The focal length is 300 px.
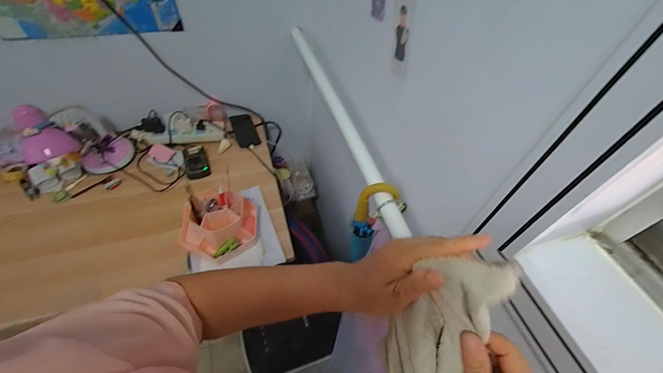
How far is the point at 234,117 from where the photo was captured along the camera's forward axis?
1.089m

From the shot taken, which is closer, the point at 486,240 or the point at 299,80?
the point at 486,240

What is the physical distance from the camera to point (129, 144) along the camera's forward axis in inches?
37.80

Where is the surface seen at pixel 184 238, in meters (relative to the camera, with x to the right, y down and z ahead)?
(-0.362, 0.129, 0.746)

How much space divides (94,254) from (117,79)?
613 mm

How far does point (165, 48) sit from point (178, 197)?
0.473m

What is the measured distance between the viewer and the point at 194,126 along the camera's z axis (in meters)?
1.000

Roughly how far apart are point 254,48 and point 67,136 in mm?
650

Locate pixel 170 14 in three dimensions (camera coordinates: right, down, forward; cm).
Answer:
(-43.2, -46.3, 81.3)

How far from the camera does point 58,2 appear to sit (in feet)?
2.444

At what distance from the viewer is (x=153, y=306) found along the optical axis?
294 millimetres

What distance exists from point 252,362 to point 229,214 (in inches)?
15.55

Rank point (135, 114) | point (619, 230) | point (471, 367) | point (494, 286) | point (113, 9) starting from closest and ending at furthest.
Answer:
point (494, 286) < point (471, 367) < point (619, 230) < point (113, 9) < point (135, 114)

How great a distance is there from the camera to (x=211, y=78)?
1.146 m

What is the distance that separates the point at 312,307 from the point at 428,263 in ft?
0.459

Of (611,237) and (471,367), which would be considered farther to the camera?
(611,237)

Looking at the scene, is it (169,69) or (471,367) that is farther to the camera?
(169,69)

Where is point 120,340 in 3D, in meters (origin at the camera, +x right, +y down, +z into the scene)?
(-0.173, 0.127, 0.248)

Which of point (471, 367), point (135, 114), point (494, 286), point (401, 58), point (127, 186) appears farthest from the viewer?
point (135, 114)

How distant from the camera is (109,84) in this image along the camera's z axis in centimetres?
104.3

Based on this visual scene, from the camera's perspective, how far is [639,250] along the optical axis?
0.377 meters

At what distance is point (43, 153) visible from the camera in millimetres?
739

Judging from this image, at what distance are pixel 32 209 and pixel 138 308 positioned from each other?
2.677 ft
